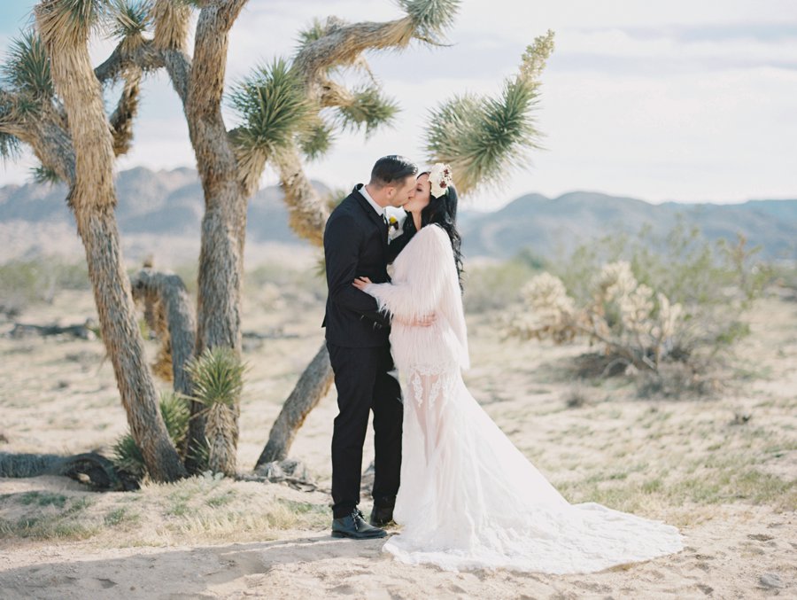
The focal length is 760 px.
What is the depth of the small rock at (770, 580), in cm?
385.5
